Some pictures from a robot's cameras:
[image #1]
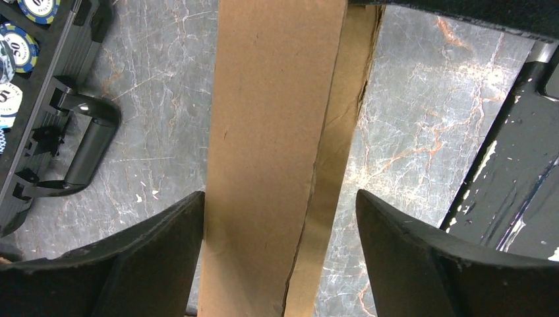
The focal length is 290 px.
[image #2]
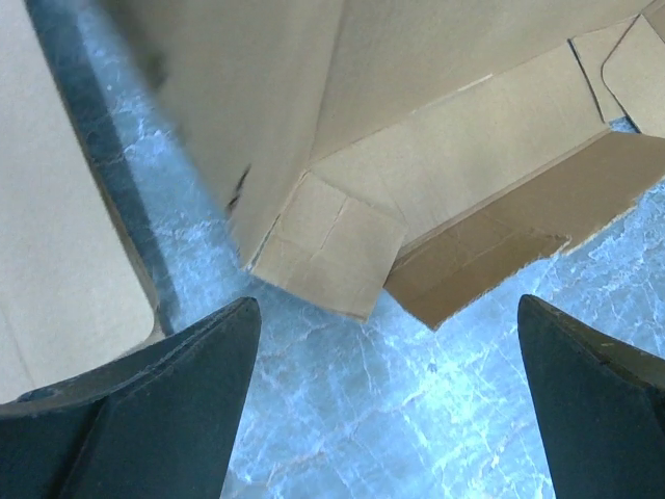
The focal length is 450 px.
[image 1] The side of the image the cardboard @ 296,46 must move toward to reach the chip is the left.
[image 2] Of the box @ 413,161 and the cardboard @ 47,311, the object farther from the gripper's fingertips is the cardboard.
